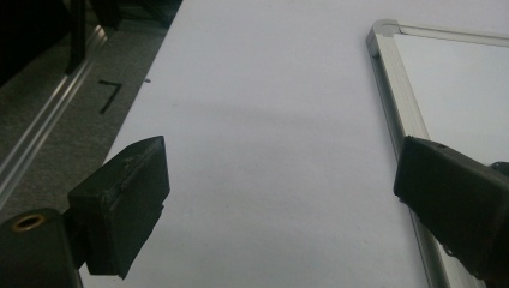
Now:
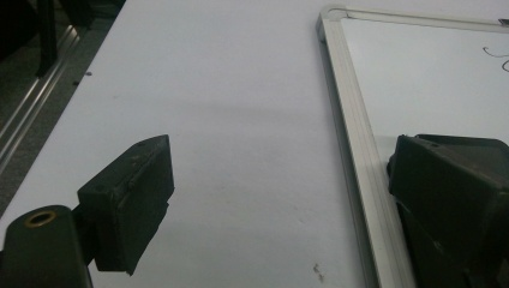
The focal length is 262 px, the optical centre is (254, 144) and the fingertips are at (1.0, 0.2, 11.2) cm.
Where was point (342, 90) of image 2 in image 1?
[400, 105]
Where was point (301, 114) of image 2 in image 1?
[356, 128]
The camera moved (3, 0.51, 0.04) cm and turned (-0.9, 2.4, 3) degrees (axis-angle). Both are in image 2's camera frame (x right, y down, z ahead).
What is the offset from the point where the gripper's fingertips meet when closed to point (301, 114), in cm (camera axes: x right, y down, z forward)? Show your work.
Same point in image 1: (356, 128)
Lens distortion: small
Corrected for the turn = (356, 128) rotated by (0.9, -2.4, -3) degrees = (343, 119)
Disparity in x = 343 − 301 = 42 px
Pixels from centre = 343 − 254 = 89 px
Depth = (focal length × move right − pixels from centre × move ahead) / disparity = (262 × 3 − 89 × 0.04) / 42 = (786 − 3.56) / 42 = 782.44 / 42 = 18.6 cm
Right of the camera = (x − centre x) × depth / focal length = (301 − 254) × 18.6 / 262 = 3.3 cm
Down from the camera = (y − centre y) × depth / focal length = (114 − 144) × 18.6 / 262 = -2.1 cm
Offset = (right, down, depth) − fingertips = (3.3, -2.1, 18.6) − (1.0, 0.2, 11.2) = (2.3, -2.3, 7.4) cm
Would closing now pinch that exact spot? no
